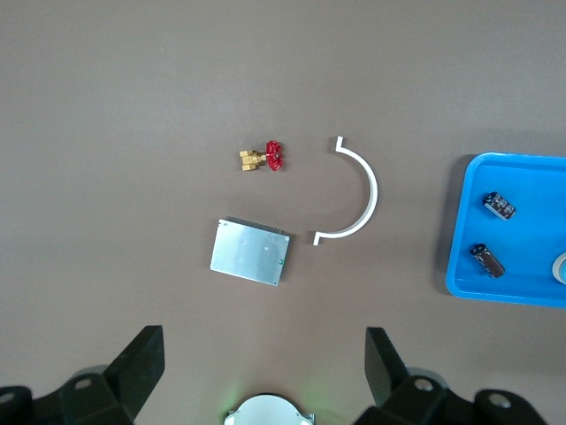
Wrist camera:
From where the picture was taken, the tray at column 468, row 230 is about 62cm away.
From where the picture was taken, point column 268, row 18 is about 57cm away.
From where the picture was taken, point column 71, row 386 is about 10cm away.
From where the picture was taken, point column 413, row 234 is about 63cm away.
